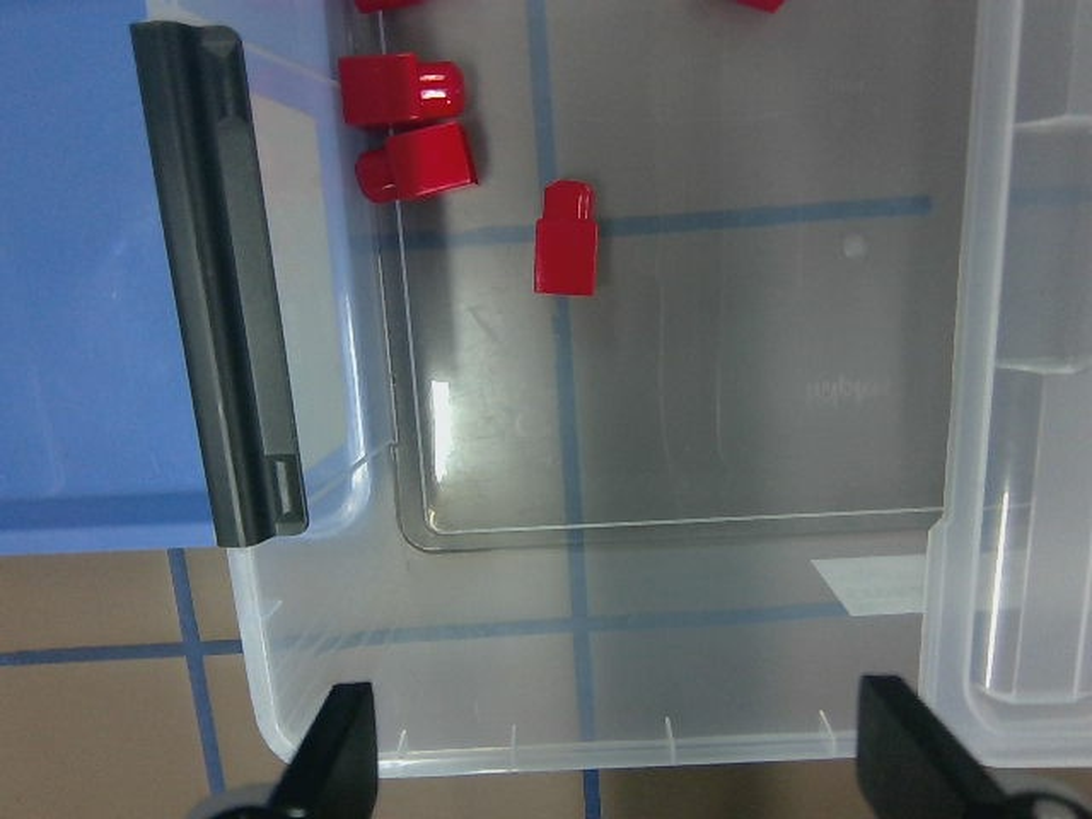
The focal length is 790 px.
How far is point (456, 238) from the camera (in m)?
0.43
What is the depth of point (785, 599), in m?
0.47
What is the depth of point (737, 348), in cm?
44.5
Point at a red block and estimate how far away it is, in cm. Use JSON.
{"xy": [567, 231], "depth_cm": 39.3}
